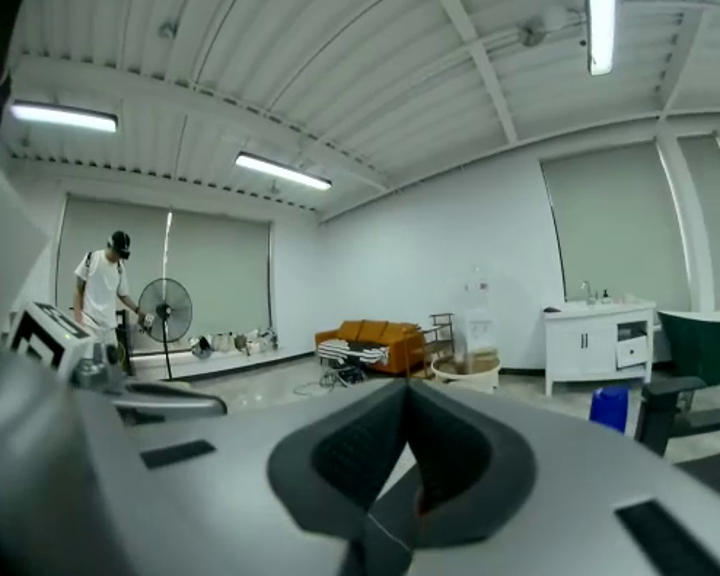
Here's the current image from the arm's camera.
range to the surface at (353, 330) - 366 cm
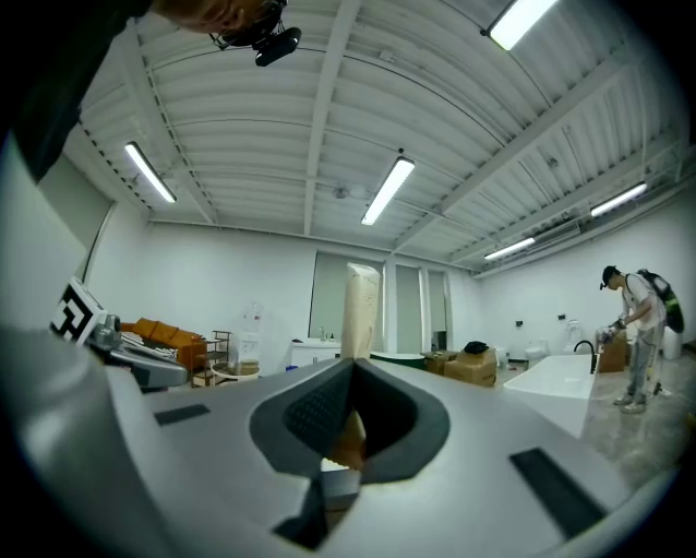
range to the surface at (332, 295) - 324 cm
